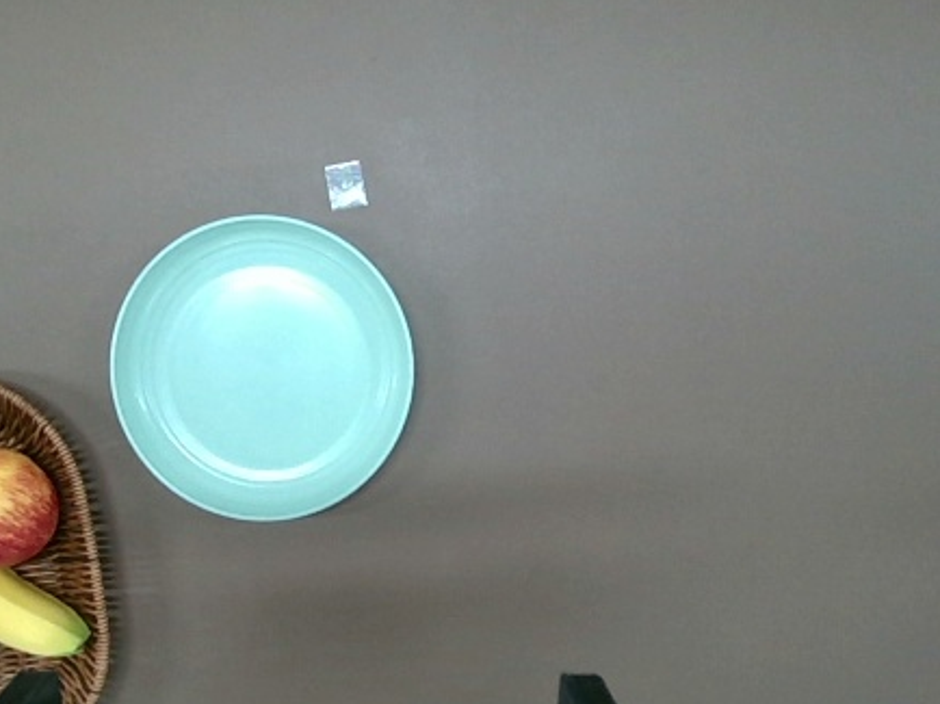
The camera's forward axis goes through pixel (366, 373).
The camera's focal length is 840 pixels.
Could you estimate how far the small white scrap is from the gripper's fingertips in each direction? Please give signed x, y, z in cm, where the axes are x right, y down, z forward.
[-0.5, -19.1, 39.1]
